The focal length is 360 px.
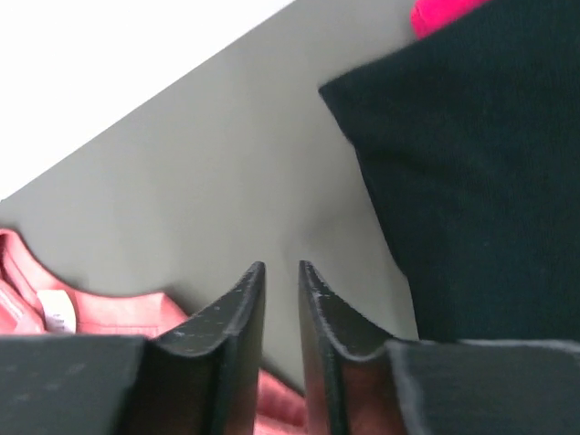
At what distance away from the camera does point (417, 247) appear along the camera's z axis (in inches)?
5.65

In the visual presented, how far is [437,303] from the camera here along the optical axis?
5.58 inches

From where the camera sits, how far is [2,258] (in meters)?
0.246

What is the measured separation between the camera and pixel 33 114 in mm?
206

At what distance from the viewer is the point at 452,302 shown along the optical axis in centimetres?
13.8

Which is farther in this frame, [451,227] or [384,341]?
[451,227]

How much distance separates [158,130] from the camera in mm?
199

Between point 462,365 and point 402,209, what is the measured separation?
4.69 inches

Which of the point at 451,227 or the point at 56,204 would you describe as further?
the point at 56,204

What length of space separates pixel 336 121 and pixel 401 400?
14.3cm

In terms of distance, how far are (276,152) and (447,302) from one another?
3.90 inches

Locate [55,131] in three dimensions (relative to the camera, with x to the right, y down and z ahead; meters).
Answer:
(-0.142, -0.052, 0.214)

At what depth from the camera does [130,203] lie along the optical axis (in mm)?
207

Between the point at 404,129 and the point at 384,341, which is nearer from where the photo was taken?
the point at 384,341

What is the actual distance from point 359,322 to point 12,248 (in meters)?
0.262

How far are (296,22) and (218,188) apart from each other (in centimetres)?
8.8

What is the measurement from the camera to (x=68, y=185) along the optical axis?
0.228 m

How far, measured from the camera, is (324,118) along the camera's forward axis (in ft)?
0.531

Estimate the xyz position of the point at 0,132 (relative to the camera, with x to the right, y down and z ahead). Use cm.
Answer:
(-17.1, -5.0, 21.0)

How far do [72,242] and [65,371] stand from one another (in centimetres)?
22.8

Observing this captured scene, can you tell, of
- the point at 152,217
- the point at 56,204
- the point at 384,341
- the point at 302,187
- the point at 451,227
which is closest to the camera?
the point at 384,341

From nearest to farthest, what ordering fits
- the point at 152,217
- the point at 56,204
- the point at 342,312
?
the point at 342,312 < the point at 152,217 < the point at 56,204

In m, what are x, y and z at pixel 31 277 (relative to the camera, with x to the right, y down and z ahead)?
(-0.174, 0.040, 0.238)
